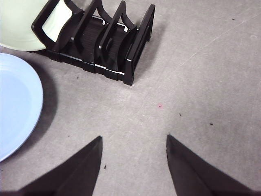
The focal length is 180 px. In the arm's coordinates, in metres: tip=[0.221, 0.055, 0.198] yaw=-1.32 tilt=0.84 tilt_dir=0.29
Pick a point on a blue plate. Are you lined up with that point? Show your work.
Blue plate: at (16, 106)
Going straight down, the gripper lands at: (137, 169)
Offset right in the picture ≈ -0.207 m
Offset up in the picture ≈ 0.097 m
Picture right, in the arm's axes = (cos(yaw), sin(yaw)) = (cos(-1.32), sin(-1.32)) = (0.248, -0.969)
Picture up, in the arm's axes = (-sin(yaw), cos(yaw)) = (0.969, 0.248)
Move = offset right × picture right + offset up × picture up = -0.207 × (0.248, -0.969) + 0.097 × (0.969, 0.248) = (0.043, 0.225) m
Goal = tip + move = (0.221, 0.055) + (0.043, 0.225) = (0.264, 0.280) m
Length of the move = √(0.043² + 0.225²) = 0.229 m
Lined up (within 0.02 m)? 0.229 ≥ 0.02, so no
